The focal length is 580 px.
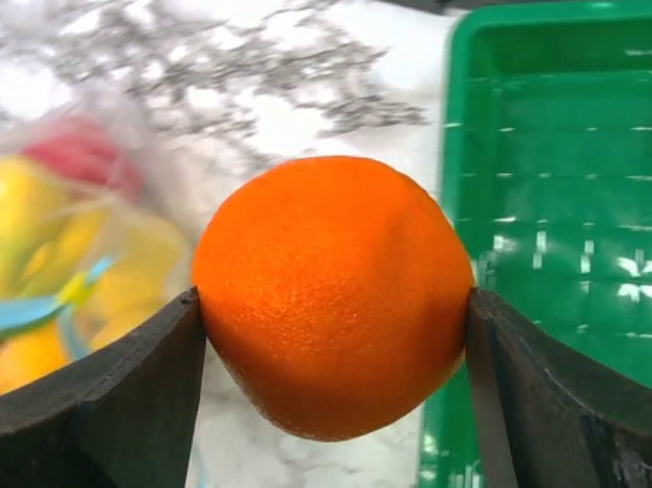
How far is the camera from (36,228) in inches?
10.60

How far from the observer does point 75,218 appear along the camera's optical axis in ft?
0.927

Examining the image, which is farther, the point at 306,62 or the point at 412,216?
the point at 306,62

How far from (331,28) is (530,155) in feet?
0.525

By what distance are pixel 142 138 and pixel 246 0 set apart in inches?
5.07

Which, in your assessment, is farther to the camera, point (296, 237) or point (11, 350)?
point (11, 350)

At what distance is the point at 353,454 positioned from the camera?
1.166ft

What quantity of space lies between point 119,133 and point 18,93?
0.124 m

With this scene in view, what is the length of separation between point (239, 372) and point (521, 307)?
0.735 feet

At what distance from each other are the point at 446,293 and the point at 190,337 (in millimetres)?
57

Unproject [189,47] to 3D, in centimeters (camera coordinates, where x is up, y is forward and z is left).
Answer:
(14.6, 43.2, 10.1)

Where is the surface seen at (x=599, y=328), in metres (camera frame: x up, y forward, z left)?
(-0.046, 0.300, -0.147)

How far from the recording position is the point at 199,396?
0.409 ft

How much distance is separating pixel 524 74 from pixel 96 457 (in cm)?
31.0

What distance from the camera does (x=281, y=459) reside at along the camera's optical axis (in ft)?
1.230

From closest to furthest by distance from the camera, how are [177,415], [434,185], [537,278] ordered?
1. [177,415]
2. [537,278]
3. [434,185]

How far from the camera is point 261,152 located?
39.9cm

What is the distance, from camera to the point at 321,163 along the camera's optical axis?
14.0 cm

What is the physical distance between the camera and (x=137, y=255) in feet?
1.127

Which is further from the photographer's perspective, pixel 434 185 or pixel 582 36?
pixel 434 185

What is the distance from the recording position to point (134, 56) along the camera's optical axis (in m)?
0.453

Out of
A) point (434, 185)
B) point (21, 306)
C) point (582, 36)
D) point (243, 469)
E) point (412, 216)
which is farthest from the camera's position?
point (243, 469)

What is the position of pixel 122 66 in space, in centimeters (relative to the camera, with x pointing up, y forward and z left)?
(13.8, 45.7, 15.8)
